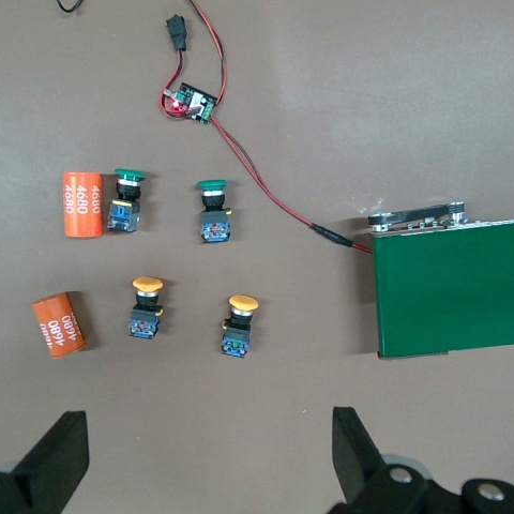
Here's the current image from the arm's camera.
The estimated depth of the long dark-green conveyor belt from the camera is 19.1 in.
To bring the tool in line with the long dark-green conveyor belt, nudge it right.
